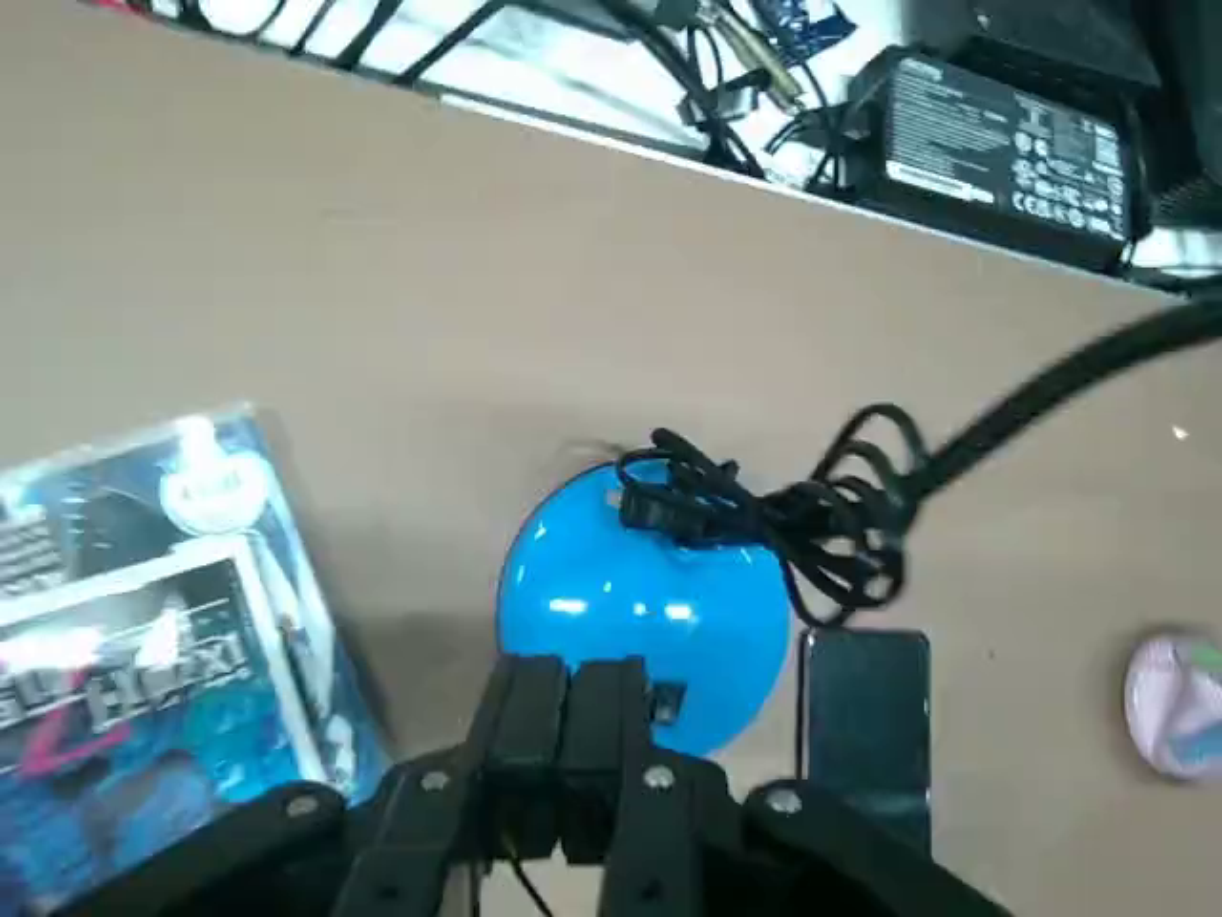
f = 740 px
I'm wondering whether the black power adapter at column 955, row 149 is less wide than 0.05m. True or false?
false
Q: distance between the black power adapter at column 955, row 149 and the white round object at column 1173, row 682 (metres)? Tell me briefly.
About 0.334m.
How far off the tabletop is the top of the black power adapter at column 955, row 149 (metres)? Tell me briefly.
It reaches 0.026m.
